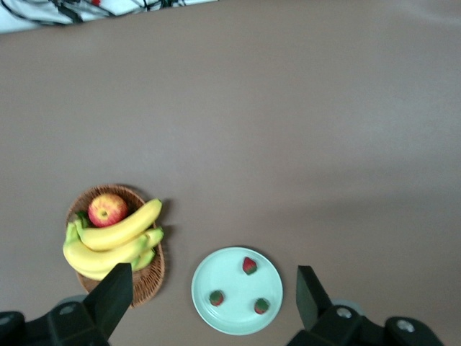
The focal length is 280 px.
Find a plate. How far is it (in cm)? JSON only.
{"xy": [232, 279], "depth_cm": 63.0}
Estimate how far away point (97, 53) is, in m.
0.619
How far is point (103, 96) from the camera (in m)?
0.623
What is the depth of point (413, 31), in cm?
58.3
